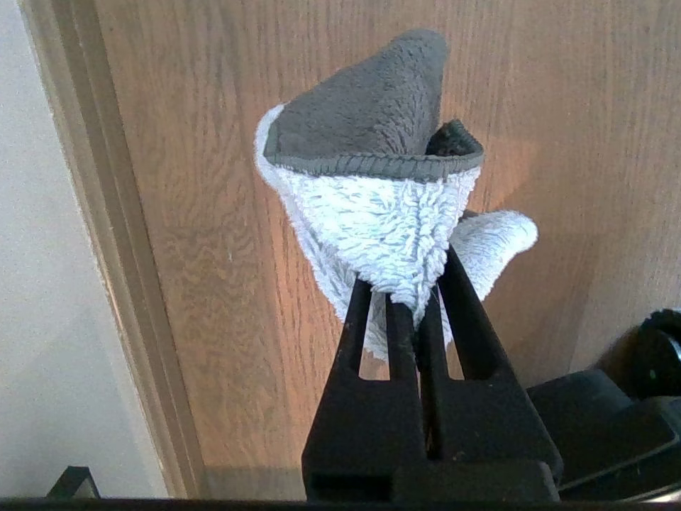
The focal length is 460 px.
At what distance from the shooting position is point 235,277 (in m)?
0.532

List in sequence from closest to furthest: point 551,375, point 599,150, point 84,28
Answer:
1. point 84,28
2. point 599,150
3. point 551,375

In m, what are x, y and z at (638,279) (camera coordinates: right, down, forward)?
(0.339, 0.028, 0.505)

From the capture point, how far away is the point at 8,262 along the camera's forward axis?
346 millimetres

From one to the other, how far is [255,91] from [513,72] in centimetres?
24.0

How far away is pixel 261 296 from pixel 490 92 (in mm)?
327

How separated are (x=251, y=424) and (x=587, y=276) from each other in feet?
1.538

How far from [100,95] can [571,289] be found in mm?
518

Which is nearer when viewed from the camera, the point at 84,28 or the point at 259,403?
the point at 84,28

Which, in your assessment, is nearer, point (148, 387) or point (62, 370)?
point (62, 370)

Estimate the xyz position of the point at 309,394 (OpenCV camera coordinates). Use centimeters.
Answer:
(-4.0, 18.3, 60.8)

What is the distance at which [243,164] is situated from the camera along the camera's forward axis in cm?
47.2

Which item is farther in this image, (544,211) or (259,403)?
(259,403)

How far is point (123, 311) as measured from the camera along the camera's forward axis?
1.563 ft

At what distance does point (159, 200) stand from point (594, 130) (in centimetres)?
44.3

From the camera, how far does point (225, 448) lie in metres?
0.659

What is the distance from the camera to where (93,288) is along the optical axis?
442 mm

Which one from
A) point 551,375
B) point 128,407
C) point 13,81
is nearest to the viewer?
point 13,81

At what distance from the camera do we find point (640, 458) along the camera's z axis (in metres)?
0.333

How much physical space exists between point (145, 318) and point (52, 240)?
14.4 cm

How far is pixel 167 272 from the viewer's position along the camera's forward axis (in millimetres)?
531

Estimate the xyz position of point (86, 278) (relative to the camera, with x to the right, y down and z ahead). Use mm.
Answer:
(-231, 21, 434)

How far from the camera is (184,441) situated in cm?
61.3
